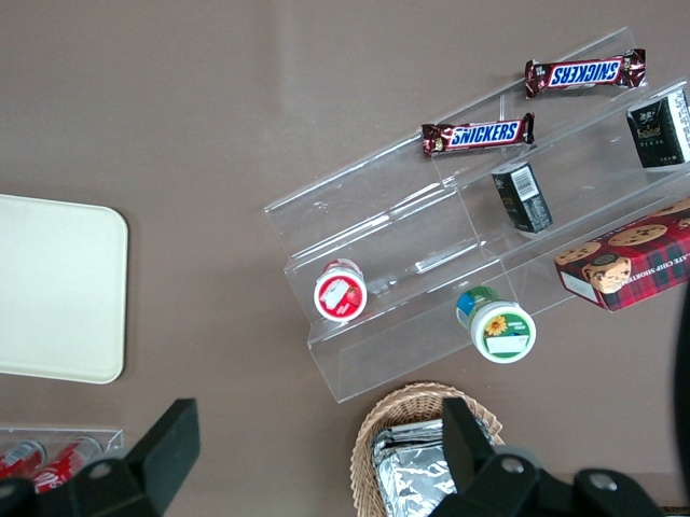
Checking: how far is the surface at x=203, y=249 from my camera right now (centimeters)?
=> ~58.9 cm
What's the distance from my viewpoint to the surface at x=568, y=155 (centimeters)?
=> ~55.8 cm
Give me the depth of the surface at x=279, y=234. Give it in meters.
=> ~0.581 m
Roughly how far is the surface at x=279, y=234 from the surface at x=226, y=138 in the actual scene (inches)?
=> ~5.6 in
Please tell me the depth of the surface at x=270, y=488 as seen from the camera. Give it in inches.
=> ~25.4 in
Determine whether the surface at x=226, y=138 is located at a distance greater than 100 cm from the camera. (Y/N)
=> N
